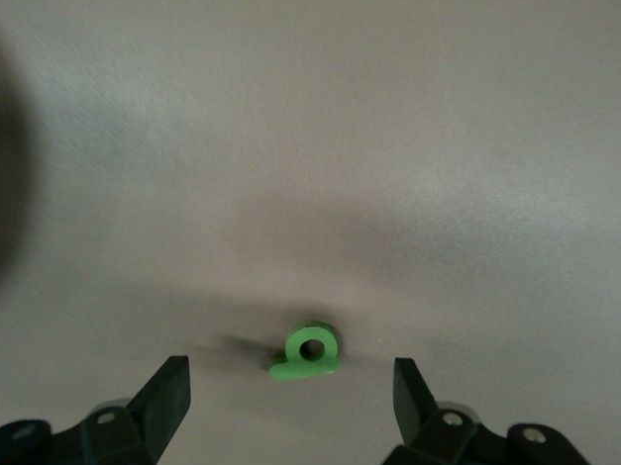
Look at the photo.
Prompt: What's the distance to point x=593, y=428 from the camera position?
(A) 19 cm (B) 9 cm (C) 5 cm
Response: (A) 19 cm

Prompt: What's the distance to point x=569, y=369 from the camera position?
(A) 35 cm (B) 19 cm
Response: (B) 19 cm

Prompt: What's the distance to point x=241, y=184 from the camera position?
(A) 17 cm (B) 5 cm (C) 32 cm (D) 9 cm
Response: (A) 17 cm

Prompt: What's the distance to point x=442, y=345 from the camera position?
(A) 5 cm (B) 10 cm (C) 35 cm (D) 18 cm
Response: (D) 18 cm

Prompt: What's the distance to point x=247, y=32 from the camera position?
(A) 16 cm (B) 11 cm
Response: (A) 16 cm

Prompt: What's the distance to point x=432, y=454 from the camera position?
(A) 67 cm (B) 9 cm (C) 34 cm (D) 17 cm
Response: (B) 9 cm

